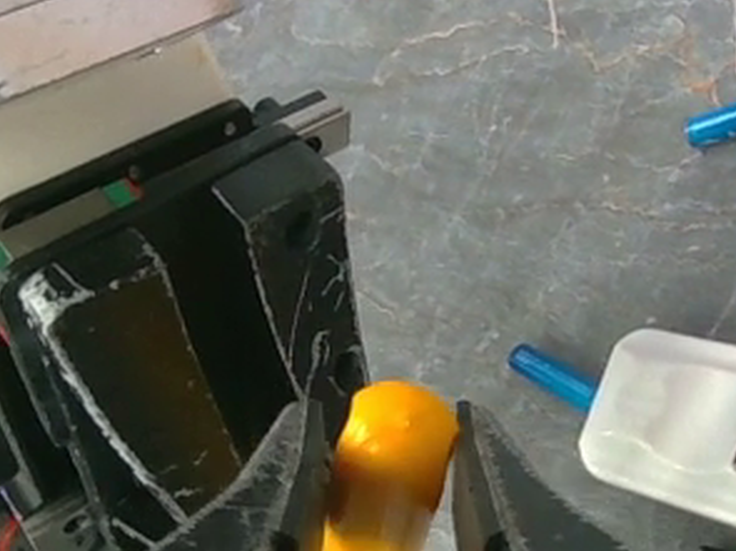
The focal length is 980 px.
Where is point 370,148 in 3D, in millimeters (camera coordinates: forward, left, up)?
(461, -2, 59)

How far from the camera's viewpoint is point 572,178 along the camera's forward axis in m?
0.364

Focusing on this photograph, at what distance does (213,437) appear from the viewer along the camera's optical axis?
0.173 metres

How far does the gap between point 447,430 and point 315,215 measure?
0.056 meters

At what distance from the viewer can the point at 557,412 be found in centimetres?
32.6

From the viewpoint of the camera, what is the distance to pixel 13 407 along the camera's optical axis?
0.197 meters

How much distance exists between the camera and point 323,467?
0.453ft

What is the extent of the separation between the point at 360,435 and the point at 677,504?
0.542 feet

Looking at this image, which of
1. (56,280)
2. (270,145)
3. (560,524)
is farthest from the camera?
(270,145)

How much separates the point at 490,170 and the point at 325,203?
234 millimetres

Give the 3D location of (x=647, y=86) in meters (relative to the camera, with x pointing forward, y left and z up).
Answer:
(0.357, -0.103, 0.070)

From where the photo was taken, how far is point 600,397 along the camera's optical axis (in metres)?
0.296

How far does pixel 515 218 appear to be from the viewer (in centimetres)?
37.6

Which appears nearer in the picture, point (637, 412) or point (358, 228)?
point (637, 412)

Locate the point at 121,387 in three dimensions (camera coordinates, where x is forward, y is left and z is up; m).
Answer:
(0.160, 0.040, -0.018)

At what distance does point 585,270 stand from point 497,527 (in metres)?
0.253

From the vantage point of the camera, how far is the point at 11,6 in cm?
11.6

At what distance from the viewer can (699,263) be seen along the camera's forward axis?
12.22 inches

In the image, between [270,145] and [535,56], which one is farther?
[535,56]

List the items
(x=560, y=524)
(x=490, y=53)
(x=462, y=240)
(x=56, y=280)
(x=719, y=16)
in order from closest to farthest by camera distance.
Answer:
(x=560, y=524) → (x=56, y=280) → (x=719, y=16) → (x=462, y=240) → (x=490, y=53)

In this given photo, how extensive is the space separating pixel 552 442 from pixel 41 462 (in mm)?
174
